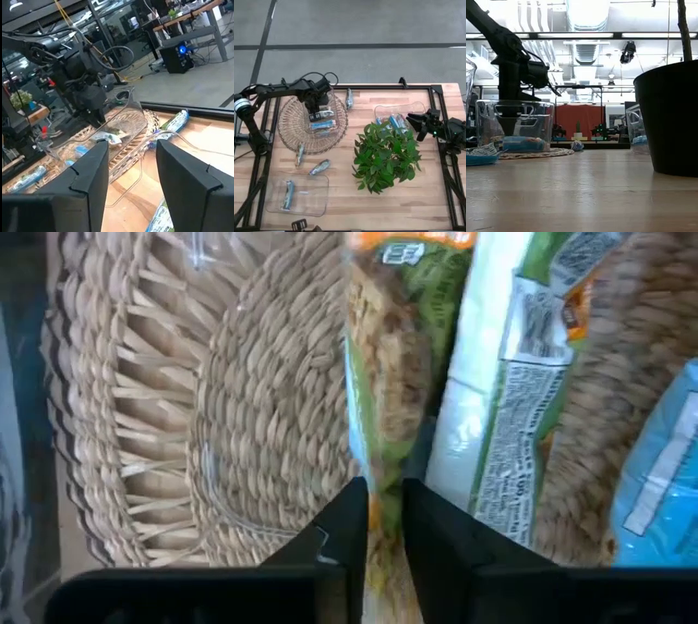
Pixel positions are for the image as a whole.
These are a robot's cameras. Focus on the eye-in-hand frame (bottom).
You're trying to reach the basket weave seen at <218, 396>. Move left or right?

Left

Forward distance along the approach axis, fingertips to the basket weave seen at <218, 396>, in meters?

Approximately 0.038 m

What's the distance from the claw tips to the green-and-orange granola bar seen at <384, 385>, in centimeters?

Approximately 3.5 cm

